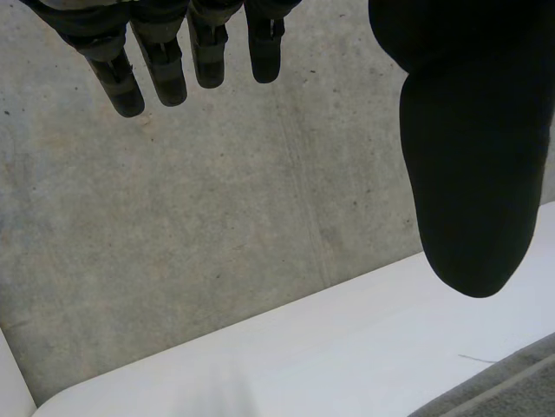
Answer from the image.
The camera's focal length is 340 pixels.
<question>Quick one: depth of the point at (74, 208), in inches?</question>
<answer>23 inches</answer>
<question>So how far away from us is the point at (69, 394) in this picture, in inches?</question>
<answer>23 inches</answer>
<question>Give an estimate of the distance between the point at (69, 394) and the point at (370, 403). Answer in inches.</question>
<answer>20 inches</answer>
<question>Determine whether the point at (408, 260) is positioned at a distance of less than 20 inches from the camera. Reply YES or NO.</question>
<answer>NO</answer>
